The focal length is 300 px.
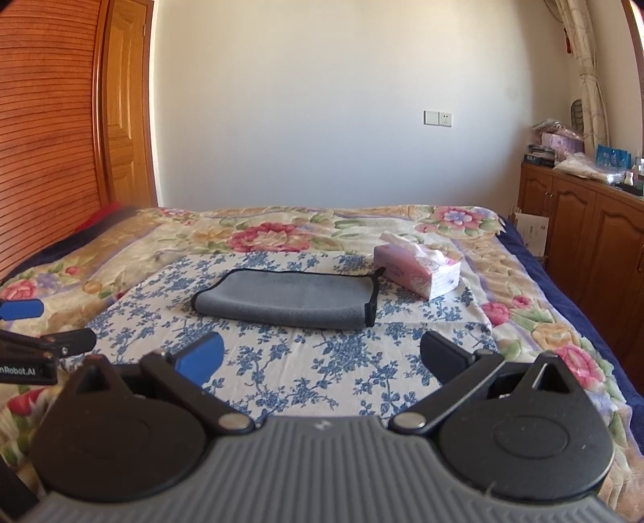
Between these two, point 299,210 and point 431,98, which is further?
point 431,98

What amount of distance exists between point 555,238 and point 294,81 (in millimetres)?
1703

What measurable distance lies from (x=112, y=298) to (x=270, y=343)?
0.426 m

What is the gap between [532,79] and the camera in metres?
1.258

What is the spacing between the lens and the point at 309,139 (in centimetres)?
167.8

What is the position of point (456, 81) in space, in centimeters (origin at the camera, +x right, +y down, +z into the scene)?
(78.9, -108.0, 139.2)

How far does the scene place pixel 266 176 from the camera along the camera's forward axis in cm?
180.6

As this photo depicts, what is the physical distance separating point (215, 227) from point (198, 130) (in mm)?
1170

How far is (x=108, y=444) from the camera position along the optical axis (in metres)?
0.040

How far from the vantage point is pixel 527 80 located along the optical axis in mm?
1274

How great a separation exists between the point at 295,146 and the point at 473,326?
1.581 m

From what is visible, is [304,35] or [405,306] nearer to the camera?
[405,306]

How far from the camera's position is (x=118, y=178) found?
149.8 cm

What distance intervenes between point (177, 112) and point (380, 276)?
74.85 inches

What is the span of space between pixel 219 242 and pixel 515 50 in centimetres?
200.9

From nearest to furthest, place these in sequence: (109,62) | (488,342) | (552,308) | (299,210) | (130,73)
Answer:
(488,342) < (552,308) < (299,210) < (109,62) < (130,73)

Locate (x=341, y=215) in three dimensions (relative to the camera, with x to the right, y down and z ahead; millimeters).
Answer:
(64, -166, 1025)

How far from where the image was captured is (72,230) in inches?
30.79

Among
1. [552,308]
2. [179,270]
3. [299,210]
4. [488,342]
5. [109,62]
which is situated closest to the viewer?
[488,342]

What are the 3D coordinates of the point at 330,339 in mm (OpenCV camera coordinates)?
(10, 105, 405)

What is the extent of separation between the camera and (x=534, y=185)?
4.517 feet

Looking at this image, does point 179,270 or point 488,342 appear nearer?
point 488,342

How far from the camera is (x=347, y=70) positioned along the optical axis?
1.472 m
